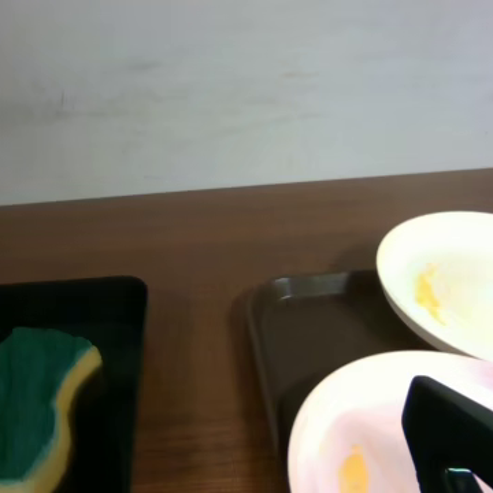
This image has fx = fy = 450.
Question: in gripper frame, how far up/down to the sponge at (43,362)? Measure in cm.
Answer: down 12.9

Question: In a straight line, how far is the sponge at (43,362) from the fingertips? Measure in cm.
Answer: 23.0

